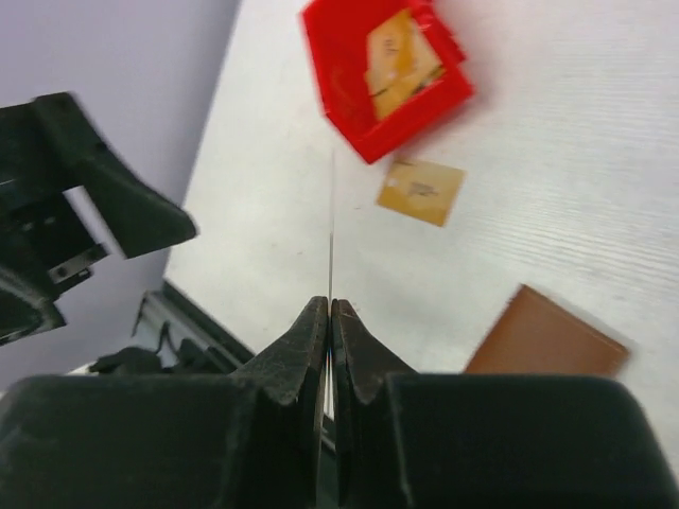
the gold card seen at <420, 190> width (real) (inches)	2.1
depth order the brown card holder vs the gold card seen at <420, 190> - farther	gold card
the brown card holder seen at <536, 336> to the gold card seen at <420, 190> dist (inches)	6.6
